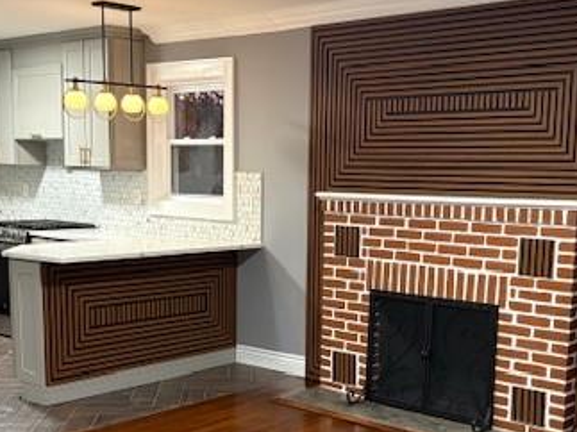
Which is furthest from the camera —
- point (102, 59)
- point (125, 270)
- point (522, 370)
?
point (102, 59)

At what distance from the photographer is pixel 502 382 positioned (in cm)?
446

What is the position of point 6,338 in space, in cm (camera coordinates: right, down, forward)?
(-231, 101, 674)

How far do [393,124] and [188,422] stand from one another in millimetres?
2199

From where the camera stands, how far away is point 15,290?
5.00 meters

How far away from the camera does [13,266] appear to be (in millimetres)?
5004

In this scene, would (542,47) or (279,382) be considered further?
(279,382)

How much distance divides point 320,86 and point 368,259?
1.24m

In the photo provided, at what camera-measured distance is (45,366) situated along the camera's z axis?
485 cm

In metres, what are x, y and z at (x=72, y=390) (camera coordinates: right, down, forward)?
(-1.33, 1.08, 5.02)

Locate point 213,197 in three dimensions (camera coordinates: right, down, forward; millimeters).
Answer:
(-572, -136, 6339)

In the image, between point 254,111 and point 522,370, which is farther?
point 254,111

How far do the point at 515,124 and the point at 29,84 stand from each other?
4.43 meters

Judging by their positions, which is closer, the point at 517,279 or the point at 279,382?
the point at 517,279

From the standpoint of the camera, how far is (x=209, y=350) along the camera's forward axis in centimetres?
590

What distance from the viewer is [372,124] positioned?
206 inches

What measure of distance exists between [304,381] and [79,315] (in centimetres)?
157

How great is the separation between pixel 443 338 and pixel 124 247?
7.09 ft

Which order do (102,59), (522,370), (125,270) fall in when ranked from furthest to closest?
1. (102,59)
2. (125,270)
3. (522,370)

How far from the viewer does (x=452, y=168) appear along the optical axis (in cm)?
485

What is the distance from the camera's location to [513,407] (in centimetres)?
441

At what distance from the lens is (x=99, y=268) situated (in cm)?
513

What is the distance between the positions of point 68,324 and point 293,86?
2.18m
